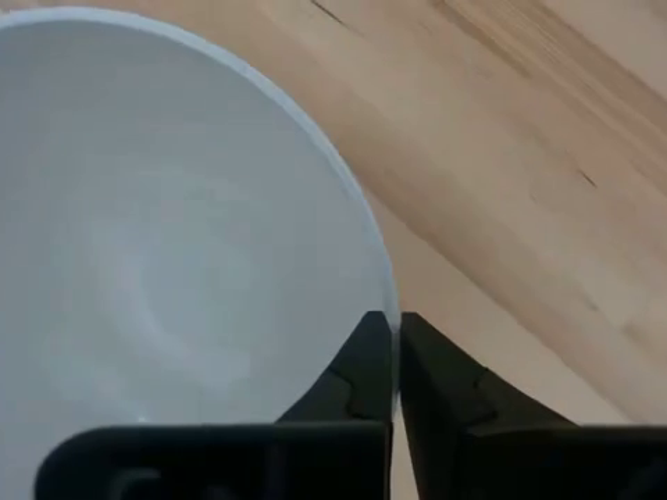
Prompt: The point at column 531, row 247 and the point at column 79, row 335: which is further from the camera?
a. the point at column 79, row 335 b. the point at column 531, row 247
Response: b

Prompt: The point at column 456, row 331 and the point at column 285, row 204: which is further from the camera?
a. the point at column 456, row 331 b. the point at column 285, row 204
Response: a

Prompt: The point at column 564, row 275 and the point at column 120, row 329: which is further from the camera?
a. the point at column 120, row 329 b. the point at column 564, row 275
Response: b

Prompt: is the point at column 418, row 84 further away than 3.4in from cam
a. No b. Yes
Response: b

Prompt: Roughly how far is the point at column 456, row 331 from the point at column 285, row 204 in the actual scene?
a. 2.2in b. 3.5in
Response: b

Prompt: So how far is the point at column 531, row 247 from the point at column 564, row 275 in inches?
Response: 0.6in

